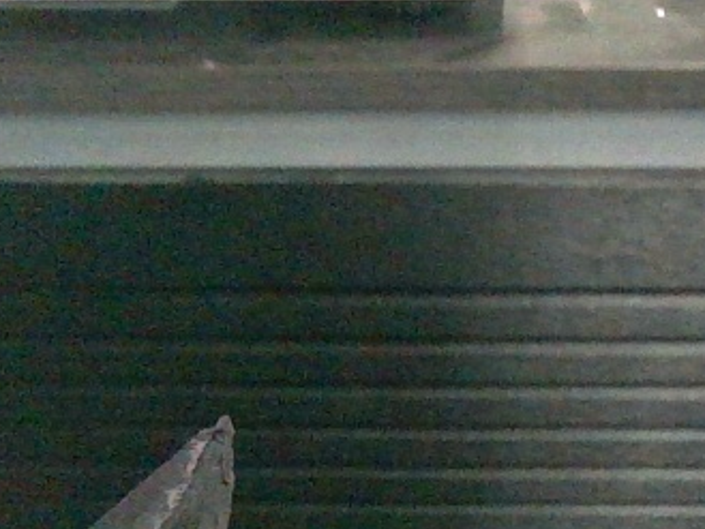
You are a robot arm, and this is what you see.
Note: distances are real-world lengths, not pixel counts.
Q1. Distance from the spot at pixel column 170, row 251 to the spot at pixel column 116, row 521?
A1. roughly 24.7 cm

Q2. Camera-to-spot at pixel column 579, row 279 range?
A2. It's about 31.4 cm away.

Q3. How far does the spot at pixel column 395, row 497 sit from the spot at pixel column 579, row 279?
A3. That's roughly 13.0 cm.

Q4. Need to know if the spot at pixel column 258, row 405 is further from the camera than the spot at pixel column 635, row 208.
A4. Yes.

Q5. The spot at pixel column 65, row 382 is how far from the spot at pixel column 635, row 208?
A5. ~23.0 cm

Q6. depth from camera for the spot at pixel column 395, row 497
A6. Roughly 37.6 cm.

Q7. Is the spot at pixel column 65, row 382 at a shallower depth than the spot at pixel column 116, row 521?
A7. No.

